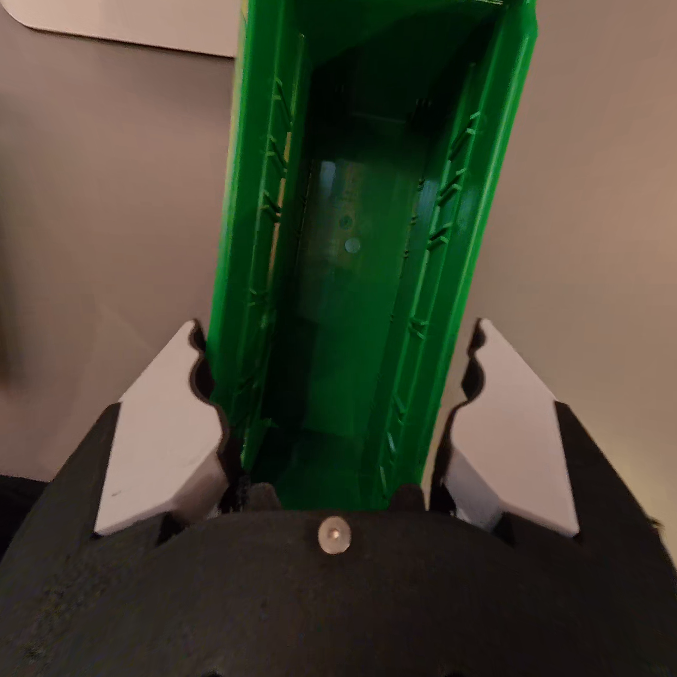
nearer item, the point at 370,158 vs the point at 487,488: the point at 487,488
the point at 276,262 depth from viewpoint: 16.8 centimetres
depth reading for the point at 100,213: 27.3 centimetres
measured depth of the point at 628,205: 24.9 centimetres
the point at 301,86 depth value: 17.4 centimetres
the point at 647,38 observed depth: 22.3 centimetres
